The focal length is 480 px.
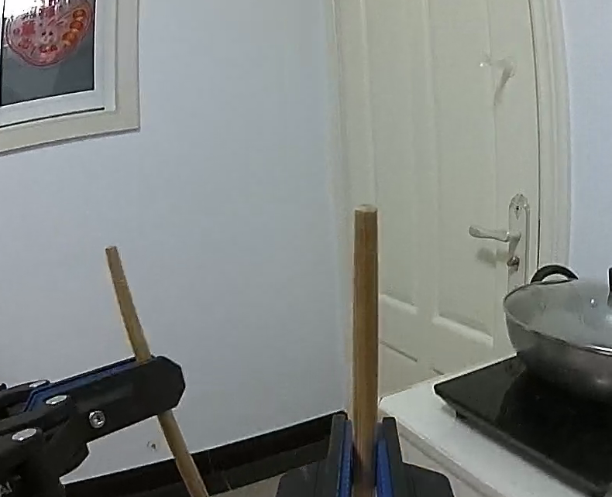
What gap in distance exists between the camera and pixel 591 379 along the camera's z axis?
0.437m

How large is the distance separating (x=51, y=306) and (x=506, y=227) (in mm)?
1367

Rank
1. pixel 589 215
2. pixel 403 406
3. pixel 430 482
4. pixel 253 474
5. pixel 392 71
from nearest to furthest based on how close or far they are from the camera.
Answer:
pixel 430 482
pixel 403 406
pixel 589 215
pixel 392 71
pixel 253 474

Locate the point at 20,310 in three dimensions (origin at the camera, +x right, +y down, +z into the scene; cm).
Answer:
(-94.7, 16.9, 137.1)

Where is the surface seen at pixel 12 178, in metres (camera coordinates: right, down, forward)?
(-0.947, -0.252, 1.323)

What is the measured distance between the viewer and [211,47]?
1514 millimetres

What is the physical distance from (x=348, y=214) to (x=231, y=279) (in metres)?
0.464

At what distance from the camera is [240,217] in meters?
1.631

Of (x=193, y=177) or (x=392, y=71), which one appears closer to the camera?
(x=392, y=71)

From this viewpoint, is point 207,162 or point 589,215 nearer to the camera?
point 589,215

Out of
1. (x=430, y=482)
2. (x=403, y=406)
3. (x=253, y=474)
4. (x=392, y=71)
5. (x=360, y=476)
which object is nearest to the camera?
(x=430, y=482)

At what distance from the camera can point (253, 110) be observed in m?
1.598

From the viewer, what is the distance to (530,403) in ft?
1.688

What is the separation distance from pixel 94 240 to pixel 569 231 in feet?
4.419

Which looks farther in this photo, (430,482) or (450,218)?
(450,218)

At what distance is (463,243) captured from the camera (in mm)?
1150

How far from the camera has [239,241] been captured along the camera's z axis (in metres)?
1.640

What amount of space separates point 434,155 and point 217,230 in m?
0.766

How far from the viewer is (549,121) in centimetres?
84.8

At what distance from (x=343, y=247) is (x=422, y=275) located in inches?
17.63

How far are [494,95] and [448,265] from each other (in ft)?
1.511

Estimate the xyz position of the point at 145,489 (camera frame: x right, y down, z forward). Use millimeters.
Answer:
(-631, 879, 1567)

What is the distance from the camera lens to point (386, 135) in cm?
141.0
